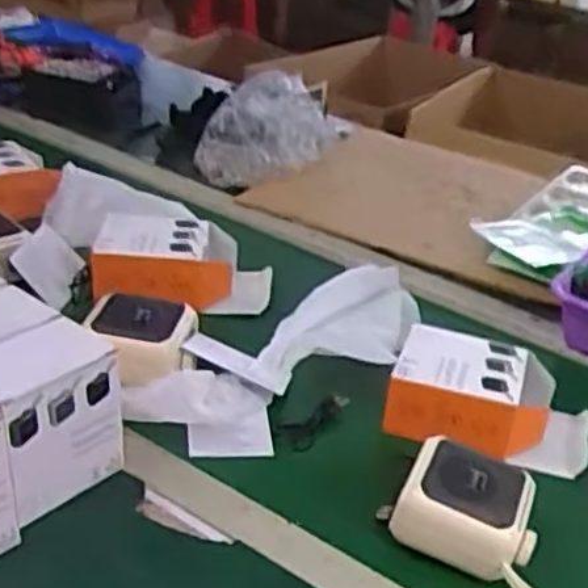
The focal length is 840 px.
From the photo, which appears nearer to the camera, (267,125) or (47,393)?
(47,393)

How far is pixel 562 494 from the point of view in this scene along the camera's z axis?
689 millimetres

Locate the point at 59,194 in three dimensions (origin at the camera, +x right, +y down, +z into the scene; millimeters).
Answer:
(-268, -111, 1001)

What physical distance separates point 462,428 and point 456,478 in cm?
11.5

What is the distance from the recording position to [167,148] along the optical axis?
1.29 meters

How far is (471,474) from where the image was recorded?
0.61 meters

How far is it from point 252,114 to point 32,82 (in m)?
0.38

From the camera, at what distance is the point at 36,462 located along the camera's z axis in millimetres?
591

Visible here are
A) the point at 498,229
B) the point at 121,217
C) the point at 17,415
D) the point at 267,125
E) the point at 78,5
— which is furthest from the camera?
the point at 78,5

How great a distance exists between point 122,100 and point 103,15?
1.01 metres

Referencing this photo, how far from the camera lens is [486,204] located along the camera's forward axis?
1203 mm

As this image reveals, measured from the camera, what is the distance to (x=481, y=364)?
2.425ft

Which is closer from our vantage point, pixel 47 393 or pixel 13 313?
pixel 47 393

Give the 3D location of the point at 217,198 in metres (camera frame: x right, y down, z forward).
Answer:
(-0.102, -0.127, 1.166)

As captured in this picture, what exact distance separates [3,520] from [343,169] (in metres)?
0.83

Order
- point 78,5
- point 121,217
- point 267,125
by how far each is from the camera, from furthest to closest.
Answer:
1. point 78,5
2. point 267,125
3. point 121,217

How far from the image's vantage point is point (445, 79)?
2289mm

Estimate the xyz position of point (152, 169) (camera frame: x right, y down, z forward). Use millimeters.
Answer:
(-196, -171, 1220)

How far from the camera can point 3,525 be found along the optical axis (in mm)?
572

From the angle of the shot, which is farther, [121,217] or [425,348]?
[121,217]

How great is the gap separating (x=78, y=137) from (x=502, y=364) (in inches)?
31.61

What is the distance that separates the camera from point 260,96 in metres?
1.25

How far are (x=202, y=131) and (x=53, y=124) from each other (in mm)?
249
